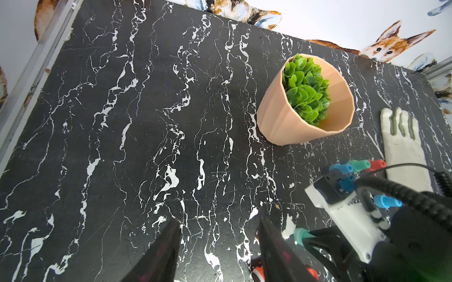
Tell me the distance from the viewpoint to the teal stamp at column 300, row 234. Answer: approximately 0.278 metres
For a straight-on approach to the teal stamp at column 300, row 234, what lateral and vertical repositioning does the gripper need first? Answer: right: 0.141 metres; down: 0.181 metres
